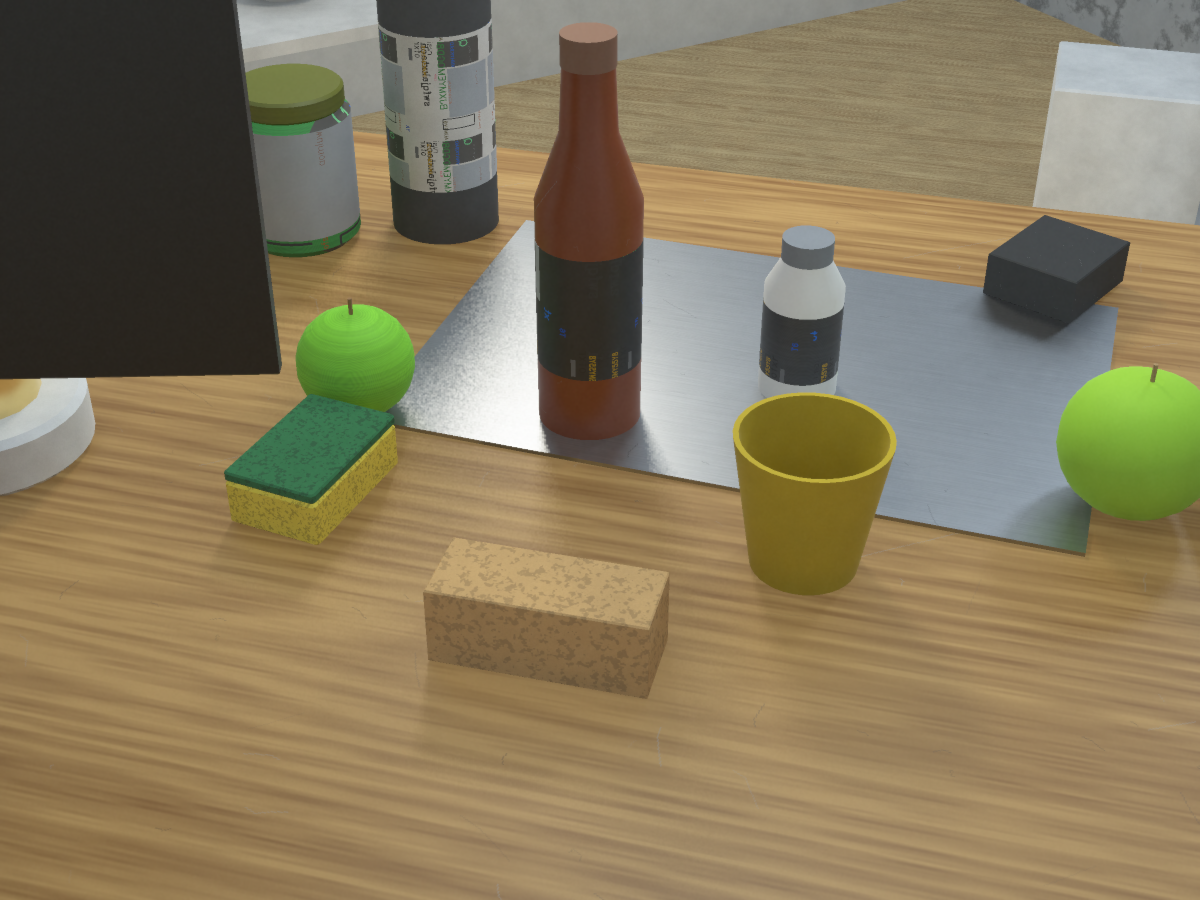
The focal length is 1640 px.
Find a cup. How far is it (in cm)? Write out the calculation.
Position in the image: (806, 513)
Edges: (768, 584), (828, 394)
Apparent size = sqrt((828 - 768)^2 + (584 - 394)^2) = 199 px
Real size: about 10.2 cm
Depth = focal length * real size / apparent size = 1640 * 10.2 / 199 = 84.1 cm
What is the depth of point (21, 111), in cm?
66.7
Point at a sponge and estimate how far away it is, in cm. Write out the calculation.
Position in the image: (311, 468)
Edges: (252, 526), (370, 409)
Apparent size = sqrt((370 - 252)^2 + (526 - 409)^2) = 166 px
Real size: about 9.3 cm
Depth = focal length * real size / apparent size = 1640 * 9.3 / 166 = 91.9 cm
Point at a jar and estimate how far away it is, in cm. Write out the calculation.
Position in the image: (304, 158)
Edges: (294, 64), (318, 254)
Apparent size = sqrt((318 - 294)^2 + (254 - 64)^2) = 192 px
Real size: about 13.0 cm
Depth = focal length * real size / apparent size = 1640 * 13.0 / 192 = 111.0 cm
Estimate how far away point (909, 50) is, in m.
3.731
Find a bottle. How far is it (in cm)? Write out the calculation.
Position in the image: (802, 316)
Edges: (762, 309), (842, 315)
Apparent size = sqrt((842 - 762)^2 + (315 - 309)^2) = 80 px
Real size: about 4.6 cm
Depth = focal length * real size / apparent size = 1640 * 4.6 / 80 = 94.3 cm
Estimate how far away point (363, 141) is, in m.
1.301
